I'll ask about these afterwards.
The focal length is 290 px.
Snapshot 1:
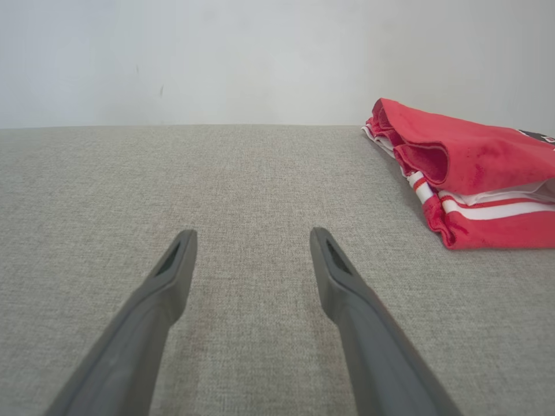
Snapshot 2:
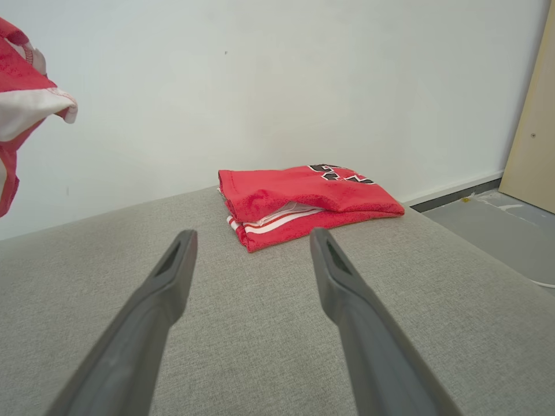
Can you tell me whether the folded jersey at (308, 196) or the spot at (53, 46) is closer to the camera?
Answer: The folded jersey at (308, 196)
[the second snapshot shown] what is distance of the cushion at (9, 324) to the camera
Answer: 0.231 meters
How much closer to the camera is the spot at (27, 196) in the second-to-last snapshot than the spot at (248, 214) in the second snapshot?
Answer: 0.126 meters
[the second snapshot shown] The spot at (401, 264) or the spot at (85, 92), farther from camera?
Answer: The spot at (85, 92)
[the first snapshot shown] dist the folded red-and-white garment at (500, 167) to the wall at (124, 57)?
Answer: 0.512 meters
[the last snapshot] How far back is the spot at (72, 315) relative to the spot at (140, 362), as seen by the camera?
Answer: 0.177 meters
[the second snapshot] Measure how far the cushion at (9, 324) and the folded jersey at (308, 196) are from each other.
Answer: 0.312 meters
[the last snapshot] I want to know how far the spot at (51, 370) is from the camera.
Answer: 0.195 meters
